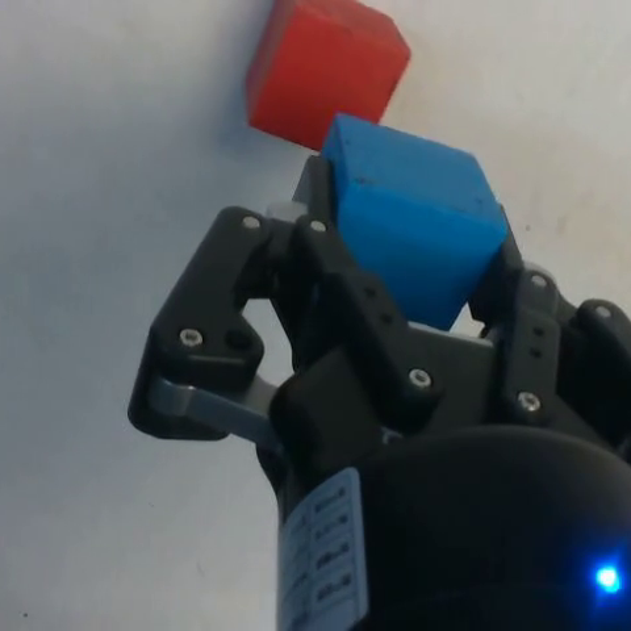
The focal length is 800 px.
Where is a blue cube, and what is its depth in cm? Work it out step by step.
Location: (420, 213)
Edges: (336, 202), (493, 254)
Span in pixels = √((493 − 336)² + (254 − 202)²) = 165 px
Physical span ≈ 4.5 cm
Depth = focal length × physical span ÷ span in pixels = 800 × 4.5 ÷ 165 = 21.8 cm
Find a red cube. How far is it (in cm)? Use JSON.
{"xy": [331, 58], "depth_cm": 29.9}
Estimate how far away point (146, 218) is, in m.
0.39
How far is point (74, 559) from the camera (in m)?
0.54
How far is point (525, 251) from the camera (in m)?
0.42
